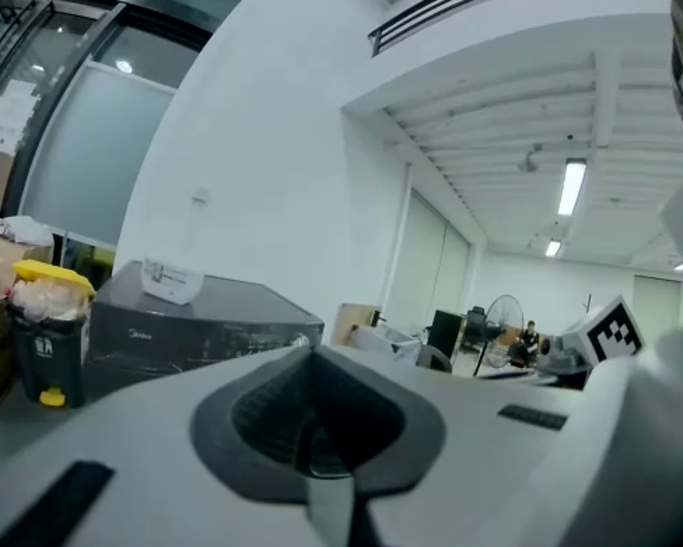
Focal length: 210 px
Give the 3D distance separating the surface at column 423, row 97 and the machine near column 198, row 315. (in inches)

roughly 87.4 inches

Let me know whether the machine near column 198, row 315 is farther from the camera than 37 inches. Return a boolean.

false

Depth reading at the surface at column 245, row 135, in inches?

roughly 41.1 inches

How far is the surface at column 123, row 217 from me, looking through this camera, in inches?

roughly 35.4 inches

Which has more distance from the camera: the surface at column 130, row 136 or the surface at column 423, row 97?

the surface at column 423, row 97

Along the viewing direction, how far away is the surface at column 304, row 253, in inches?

roughly 60.3 inches

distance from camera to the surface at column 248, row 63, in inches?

roughly 35.3 inches

